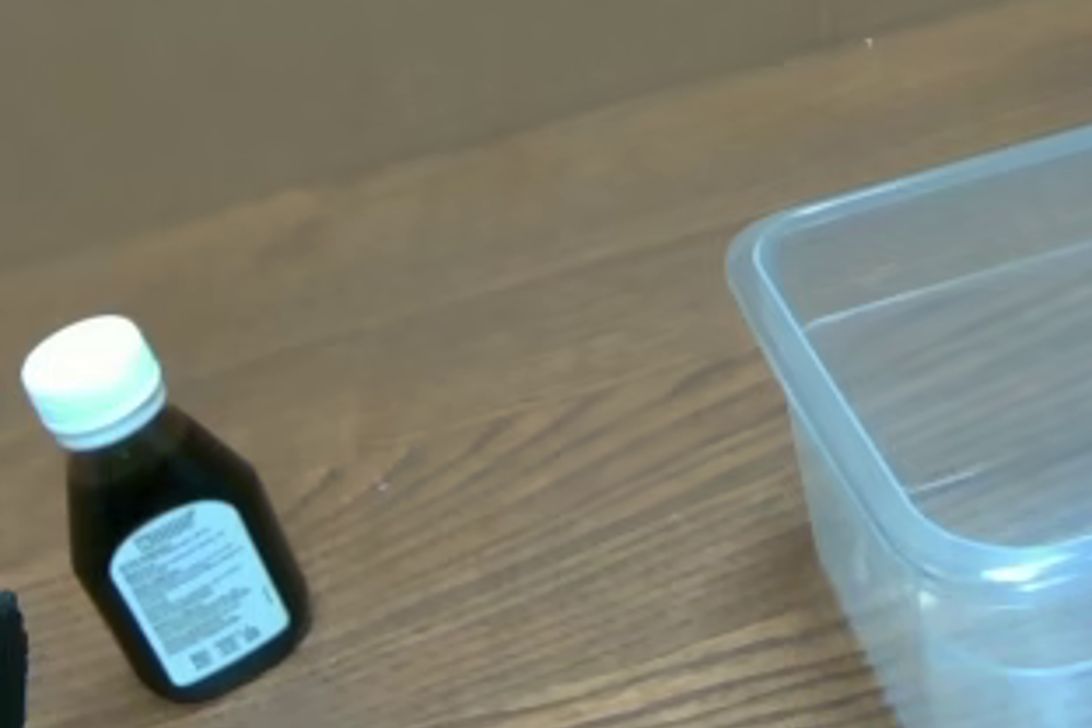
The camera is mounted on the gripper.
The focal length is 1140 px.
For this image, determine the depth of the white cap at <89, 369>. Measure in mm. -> That's 276 millimeters.
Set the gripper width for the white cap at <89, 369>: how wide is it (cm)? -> Probably around 3.0 centimeters.
